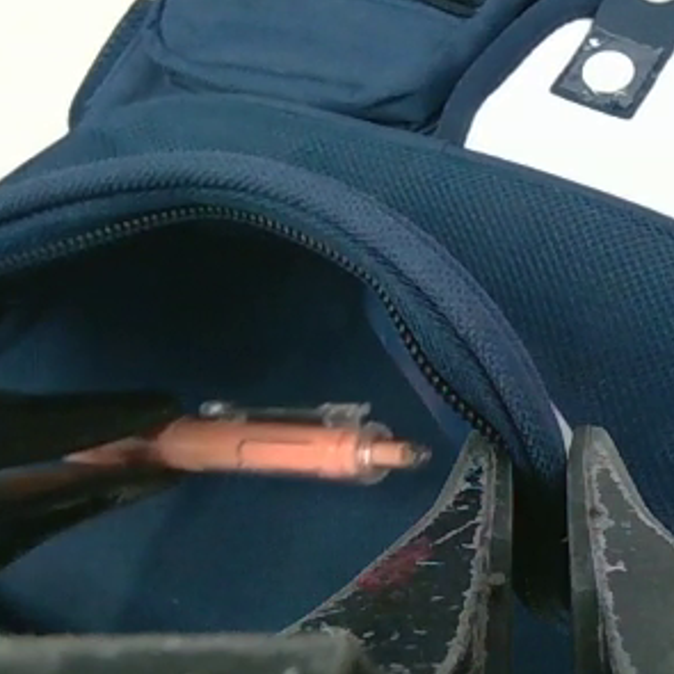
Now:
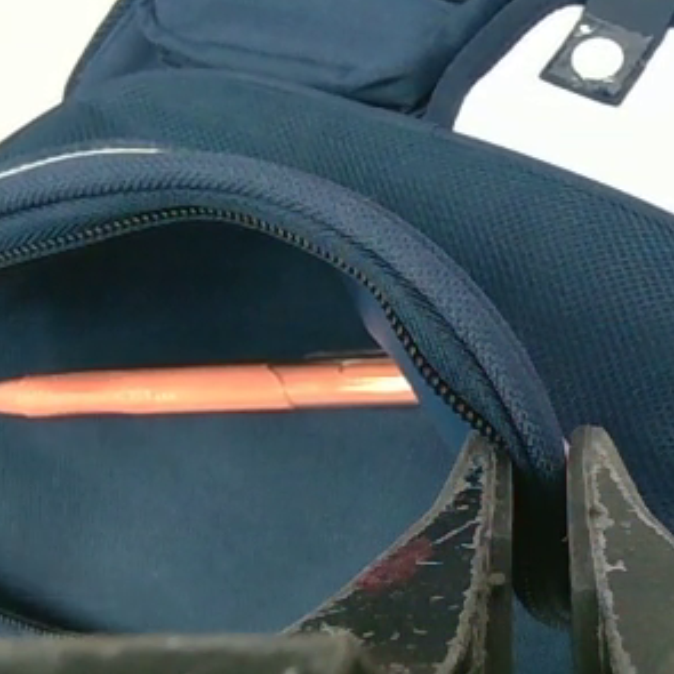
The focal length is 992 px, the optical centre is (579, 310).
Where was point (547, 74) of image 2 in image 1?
[557, 88]
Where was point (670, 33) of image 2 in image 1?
out of view
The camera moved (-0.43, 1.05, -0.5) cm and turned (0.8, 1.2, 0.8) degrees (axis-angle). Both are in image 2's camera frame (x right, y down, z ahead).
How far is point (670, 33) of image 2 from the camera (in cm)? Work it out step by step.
Match in image 1: out of view, so can't triangulate
Estimated depth ≈ 27.4 cm
